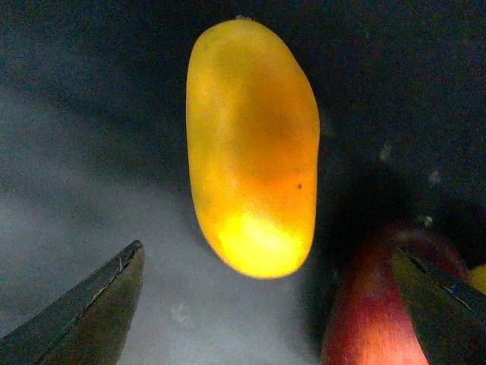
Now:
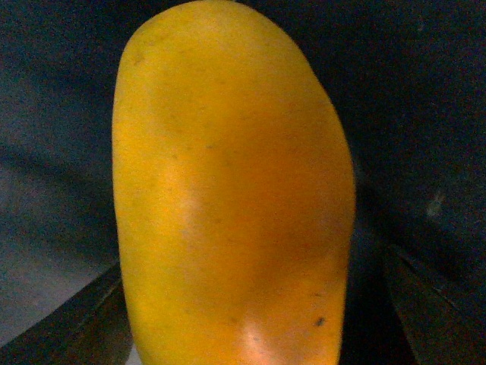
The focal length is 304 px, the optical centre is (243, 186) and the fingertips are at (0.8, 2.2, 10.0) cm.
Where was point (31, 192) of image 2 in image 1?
[113, 135]
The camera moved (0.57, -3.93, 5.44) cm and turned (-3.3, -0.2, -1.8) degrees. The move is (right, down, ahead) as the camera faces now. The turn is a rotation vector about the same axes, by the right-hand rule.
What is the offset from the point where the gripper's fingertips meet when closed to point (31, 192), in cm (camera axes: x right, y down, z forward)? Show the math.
Same point in image 1: (113, 135)
Lens distortion: small
Corrected for the turn = (113, 135) rotated by (3.3, 0.2, 1.8) degrees = (115, 113)
Disparity in x = 115 - 31 = 84 px
Pixels from centre = 115 - 243 = -128 px
Depth = (focal length * move right - pixels from centre * move ahead) / disparity = (304 * 0.57 - (-128) * 5.44) / 84 = (173.28 - (-696.32)) / 84 = 869.6 / 84 = 10.4 cm
Right of the camera = (x - centre x) * depth / focal length = (31 - 243) * 10.4 / 304 = -7.3 cm
Down from the camera = (y - centre y) * depth / focal length = (192 - 186) * 10.4 / 304 = 0.2 cm
From the fingertips = (right, down, depth) - fingertips = (-7.3, 0.2, 10.4) - (0.8, 2.2, 10.0) = (-8.1, -2.0, 0.4) cm
Between the fingers? no
